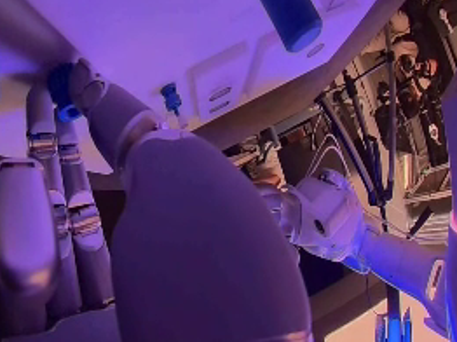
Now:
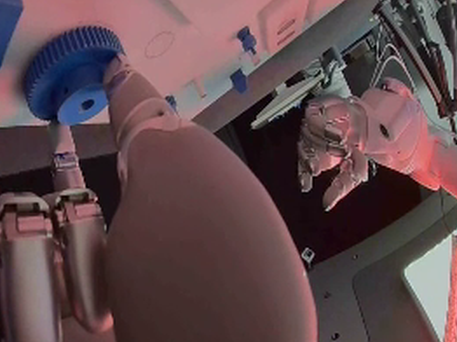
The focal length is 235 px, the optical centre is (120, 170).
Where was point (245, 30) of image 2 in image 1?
[170, 86]
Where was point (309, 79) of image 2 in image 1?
[244, 154]
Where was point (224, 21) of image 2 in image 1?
[139, 69]
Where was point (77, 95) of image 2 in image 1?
out of view
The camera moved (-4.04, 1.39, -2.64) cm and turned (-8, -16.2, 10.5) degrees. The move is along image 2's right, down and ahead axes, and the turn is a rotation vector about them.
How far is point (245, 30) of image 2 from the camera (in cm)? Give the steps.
Match in image 1: (170, 86)
Lens distortion: too large to triangulate
Estimated depth ≈ 18.1 cm
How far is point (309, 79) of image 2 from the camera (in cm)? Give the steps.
Match in image 1: (244, 154)
Lens distortion: too large to triangulate
Estimated depth ≈ 120.9 cm
